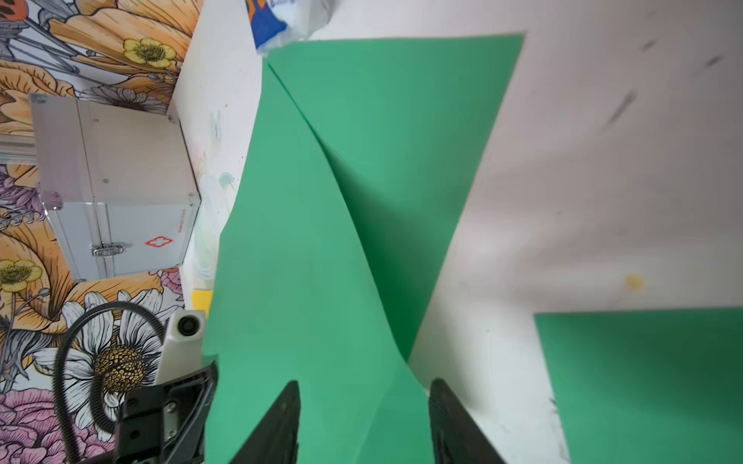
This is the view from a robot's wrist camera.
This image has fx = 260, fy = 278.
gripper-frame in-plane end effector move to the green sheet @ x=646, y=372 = 0.092 meters right, 0.014 meters up
